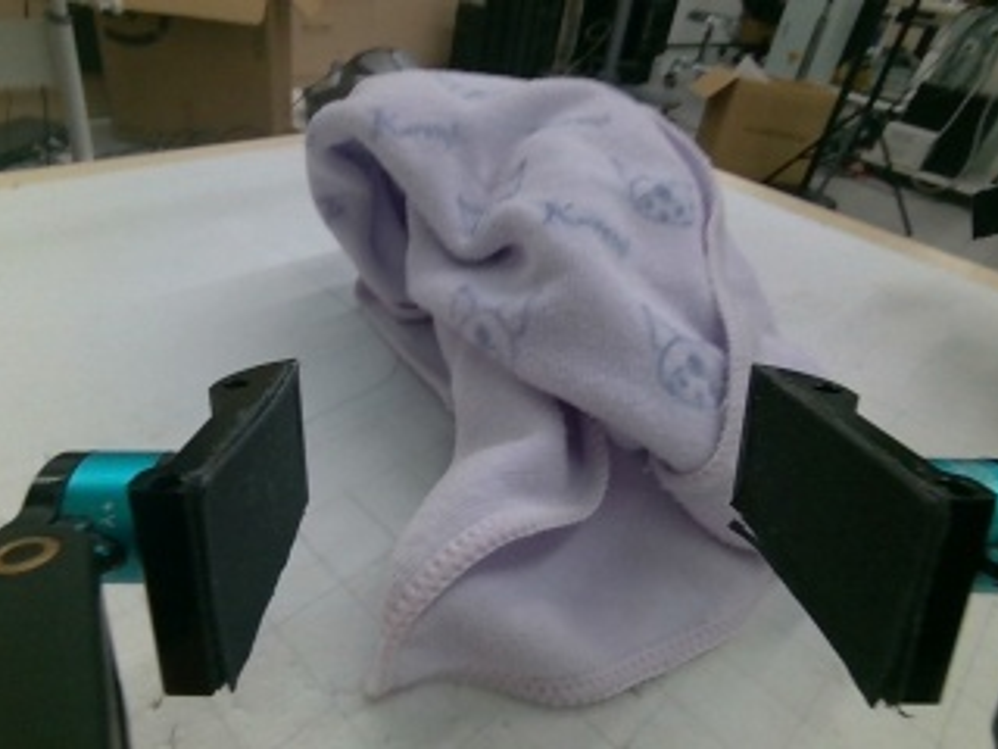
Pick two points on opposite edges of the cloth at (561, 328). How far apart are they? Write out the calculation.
Real size ≈ 17.8 cm
Edges: (533, 82), (604, 696)
Size in pixels = √((604 - 533)² + (696 - 82)²) = 618 px
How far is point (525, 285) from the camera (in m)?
0.17
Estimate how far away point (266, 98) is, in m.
2.07
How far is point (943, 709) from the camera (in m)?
0.16
